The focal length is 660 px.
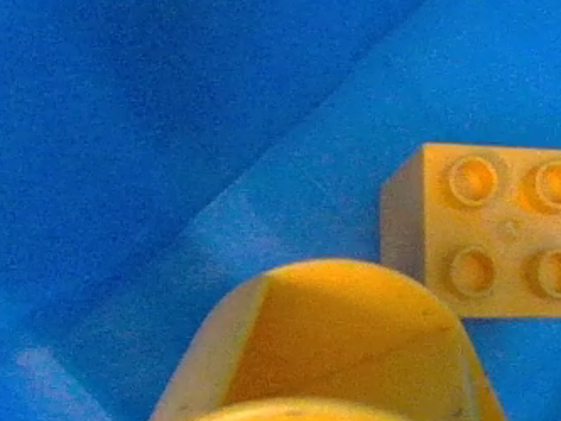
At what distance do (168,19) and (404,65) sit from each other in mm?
100

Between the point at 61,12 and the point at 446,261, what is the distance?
0.080 meters

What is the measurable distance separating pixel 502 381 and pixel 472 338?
0.013 meters

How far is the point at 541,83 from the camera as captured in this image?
164mm

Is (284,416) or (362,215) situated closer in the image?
(284,416)

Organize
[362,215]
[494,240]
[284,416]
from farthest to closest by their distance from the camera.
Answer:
[362,215], [494,240], [284,416]

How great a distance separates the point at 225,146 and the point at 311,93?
1.11 inches

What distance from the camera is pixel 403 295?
80mm

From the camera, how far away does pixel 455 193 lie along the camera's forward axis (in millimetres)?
116

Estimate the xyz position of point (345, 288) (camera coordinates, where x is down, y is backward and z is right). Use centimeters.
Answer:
(1.0, -8.1, 0.8)

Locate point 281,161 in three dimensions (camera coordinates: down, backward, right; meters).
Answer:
(-0.011, -0.155, 0.001)

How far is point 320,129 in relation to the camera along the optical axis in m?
0.157

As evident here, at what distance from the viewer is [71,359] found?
14.5 cm

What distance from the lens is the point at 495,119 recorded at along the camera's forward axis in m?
0.161

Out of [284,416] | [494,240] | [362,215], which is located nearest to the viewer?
[284,416]

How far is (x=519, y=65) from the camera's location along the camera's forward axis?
0.164 meters

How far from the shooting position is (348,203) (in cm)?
15.5

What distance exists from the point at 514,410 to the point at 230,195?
3.32 inches

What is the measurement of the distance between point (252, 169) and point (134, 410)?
0.059 metres

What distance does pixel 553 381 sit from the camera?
15.2 cm

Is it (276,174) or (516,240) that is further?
(276,174)

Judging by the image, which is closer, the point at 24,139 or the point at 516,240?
the point at 24,139

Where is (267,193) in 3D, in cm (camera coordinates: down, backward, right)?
(-0.4, -15.4, -0.3)
